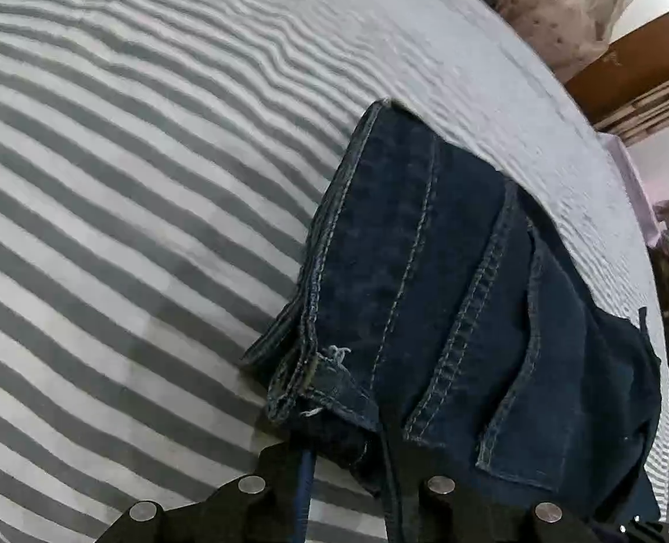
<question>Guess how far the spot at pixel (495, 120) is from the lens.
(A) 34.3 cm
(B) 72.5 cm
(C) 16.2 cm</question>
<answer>(A) 34.3 cm</answer>
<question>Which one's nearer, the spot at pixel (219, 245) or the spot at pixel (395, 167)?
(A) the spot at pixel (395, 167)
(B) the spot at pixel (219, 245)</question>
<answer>(B) the spot at pixel (219, 245)</answer>
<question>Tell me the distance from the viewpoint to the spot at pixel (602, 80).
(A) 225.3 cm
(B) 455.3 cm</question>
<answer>(A) 225.3 cm</answer>
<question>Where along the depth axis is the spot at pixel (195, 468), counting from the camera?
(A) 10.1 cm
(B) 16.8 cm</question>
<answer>(A) 10.1 cm</answer>
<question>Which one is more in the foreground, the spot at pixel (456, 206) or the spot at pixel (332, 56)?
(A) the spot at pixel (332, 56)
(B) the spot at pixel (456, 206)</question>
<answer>(B) the spot at pixel (456, 206)</answer>
